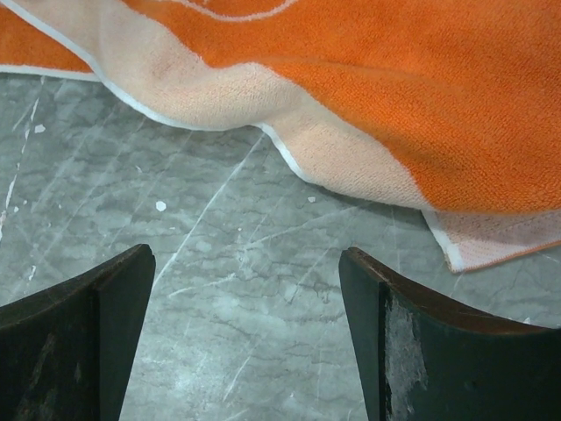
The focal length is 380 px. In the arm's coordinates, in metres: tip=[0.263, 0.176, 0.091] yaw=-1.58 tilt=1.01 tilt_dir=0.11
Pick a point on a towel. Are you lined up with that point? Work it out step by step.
Towel: at (437, 107)
Going straight down, the gripper lands at: (278, 256)
Error right in the picture ≈ 0.085 m
Error up in the picture ≈ 0.071 m
Picture right, in the arm's axes = (cos(yaw), sin(yaw)) = (cos(-1.58), sin(-1.58)) = (-0.009, -1.000)
Picture up, in the arm's axes = (-sin(yaw), cos(yaw)) = (1.000, -0.009)
Move = error right * picture right + error up * picture up = 0.085 * (-0.009, -1.000) + 0.071 * (1.000, -0.009) = (0.070, -0.086) m
Goal = tip + move = (0.263, 0.176) + (0.070, -0.086) = (0.333, 0.090) m
Distance to move = sqrt(0.070^2 + (-0.086)^2) = 0.111 m
Lined up (within 0.02 m)? 0.111 >= 0.02, so no
